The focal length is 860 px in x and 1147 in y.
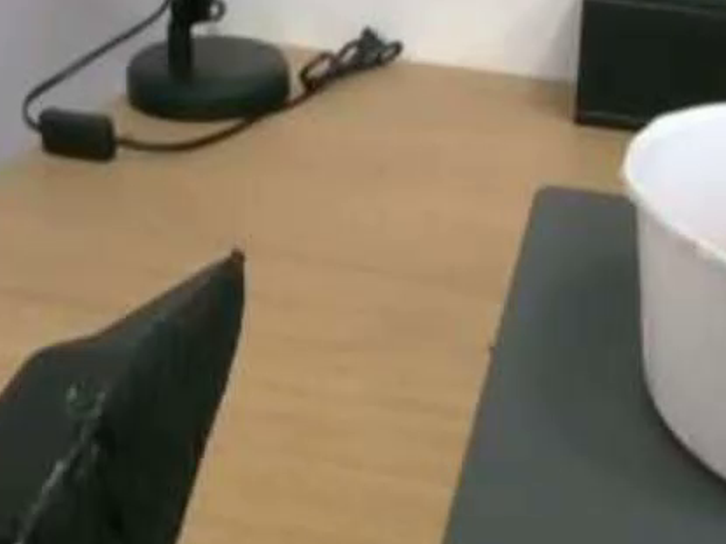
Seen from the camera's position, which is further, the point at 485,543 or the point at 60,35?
the point at 60,35

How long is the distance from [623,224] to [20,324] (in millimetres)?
400

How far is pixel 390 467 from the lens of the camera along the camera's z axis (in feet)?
1.39

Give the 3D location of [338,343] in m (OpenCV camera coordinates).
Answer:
(-0.012, 0.031, 0.506)

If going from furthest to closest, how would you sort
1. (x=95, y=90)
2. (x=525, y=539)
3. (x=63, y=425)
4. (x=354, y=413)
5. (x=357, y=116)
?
(x=95, y=90)
(x=357, y=116)
(x=354, y=413)
(x=525, y=539)
(x=63, y=425)

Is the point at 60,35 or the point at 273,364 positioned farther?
the point at 60,35

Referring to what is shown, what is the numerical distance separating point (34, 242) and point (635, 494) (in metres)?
0.42

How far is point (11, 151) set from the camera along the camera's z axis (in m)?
1.12

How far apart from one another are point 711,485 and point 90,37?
85.0 centimetres

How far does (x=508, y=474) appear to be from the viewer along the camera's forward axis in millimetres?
410

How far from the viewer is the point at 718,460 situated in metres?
0.38

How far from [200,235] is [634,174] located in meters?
0.32

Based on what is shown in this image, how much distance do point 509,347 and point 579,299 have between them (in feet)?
0.21

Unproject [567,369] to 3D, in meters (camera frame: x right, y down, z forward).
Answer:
(0.117, 0.041, 0.473)

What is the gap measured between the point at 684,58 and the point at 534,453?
42.1 centimetres

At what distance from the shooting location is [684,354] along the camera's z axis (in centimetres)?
38.1

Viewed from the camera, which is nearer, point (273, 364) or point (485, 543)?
point (485, 543)

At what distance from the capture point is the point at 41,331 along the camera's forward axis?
528 mm

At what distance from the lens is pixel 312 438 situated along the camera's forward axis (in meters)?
0.44

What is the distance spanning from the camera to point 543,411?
1.464 feet

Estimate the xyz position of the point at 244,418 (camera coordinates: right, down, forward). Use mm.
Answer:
(-60, 58, 459)

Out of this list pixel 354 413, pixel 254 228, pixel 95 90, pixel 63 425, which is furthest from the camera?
pixel 95 90

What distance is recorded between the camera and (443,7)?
915mm
